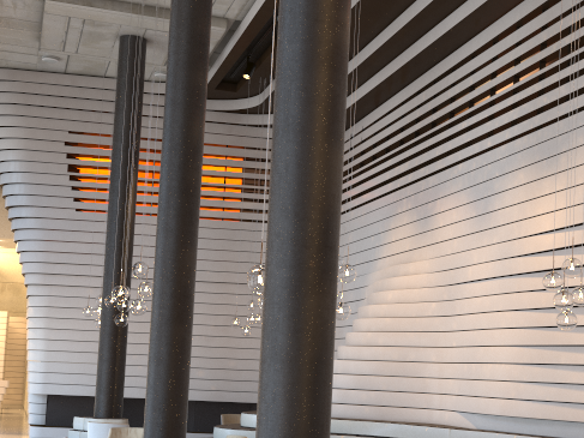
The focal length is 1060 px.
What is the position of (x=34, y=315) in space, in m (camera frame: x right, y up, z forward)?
(-4.23, -1.60, 17.97)

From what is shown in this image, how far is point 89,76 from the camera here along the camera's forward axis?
59.2 feet

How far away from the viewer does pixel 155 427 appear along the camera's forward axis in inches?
368

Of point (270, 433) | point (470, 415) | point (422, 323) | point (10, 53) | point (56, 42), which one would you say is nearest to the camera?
point (270, 433)

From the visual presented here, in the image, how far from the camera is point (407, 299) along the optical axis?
12.9 m

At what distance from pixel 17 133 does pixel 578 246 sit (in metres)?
11.0

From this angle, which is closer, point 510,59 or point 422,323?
point 510,59

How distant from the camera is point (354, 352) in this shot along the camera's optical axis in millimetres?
13084

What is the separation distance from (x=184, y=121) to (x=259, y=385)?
4.81m

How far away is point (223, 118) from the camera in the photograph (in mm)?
18215

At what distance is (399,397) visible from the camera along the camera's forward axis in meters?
12.4

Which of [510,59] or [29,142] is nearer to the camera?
[510,59]

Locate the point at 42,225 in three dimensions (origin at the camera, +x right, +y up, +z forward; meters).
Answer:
(-4.06, -0.12, 17.90)

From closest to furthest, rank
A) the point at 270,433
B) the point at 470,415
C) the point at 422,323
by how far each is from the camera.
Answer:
the point at 270,433 < the point at 470,415 < the point at 422,323

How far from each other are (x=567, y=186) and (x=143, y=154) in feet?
32.3

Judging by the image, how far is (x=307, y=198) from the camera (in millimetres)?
5314

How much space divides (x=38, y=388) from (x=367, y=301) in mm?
6394

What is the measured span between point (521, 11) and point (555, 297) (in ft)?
13.3

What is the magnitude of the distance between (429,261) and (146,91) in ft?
23.5

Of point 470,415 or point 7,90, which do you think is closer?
point 470,415

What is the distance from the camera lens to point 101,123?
59.3ft

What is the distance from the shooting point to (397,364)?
12506mm

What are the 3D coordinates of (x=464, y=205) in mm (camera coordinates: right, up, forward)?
(1961, 152, 11917)
